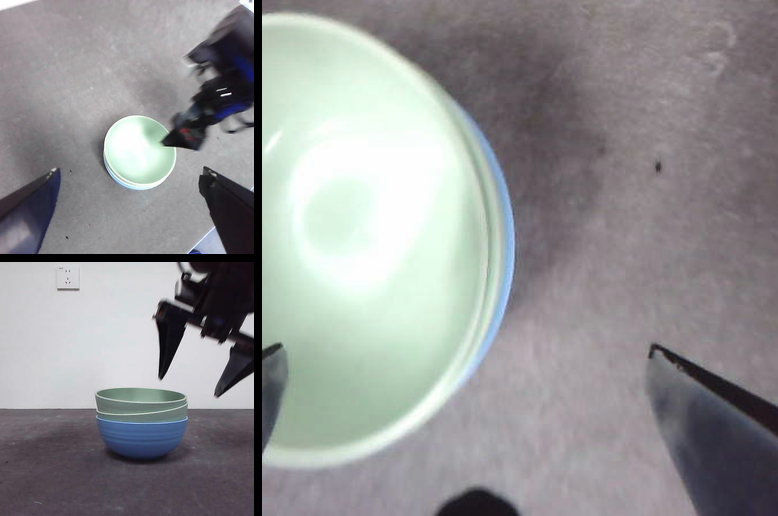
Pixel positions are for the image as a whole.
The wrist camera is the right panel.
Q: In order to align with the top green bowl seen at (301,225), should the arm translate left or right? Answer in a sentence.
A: To bring the tool in line with the top green bowl seen at (301,225), nudge it left.
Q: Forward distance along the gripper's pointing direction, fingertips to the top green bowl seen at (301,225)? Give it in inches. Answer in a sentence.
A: Ignoring sideways offset, the top green bowl seen at (301,225) is ahead of the fingertips along the approach axis by 4.3 inches.
